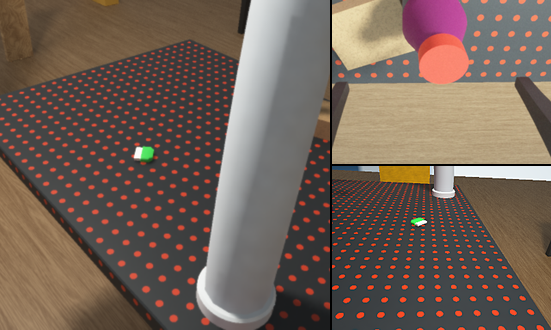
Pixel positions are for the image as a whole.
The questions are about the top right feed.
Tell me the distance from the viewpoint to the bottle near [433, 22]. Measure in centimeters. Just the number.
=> 14.3
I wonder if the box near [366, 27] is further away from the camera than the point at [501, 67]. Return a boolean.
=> false
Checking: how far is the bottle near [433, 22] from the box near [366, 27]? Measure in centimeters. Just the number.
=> 13.1
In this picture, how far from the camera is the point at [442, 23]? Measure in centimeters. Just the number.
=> 14.2
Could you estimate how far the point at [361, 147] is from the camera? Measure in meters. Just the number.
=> 1.566
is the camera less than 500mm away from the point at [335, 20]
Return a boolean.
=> true
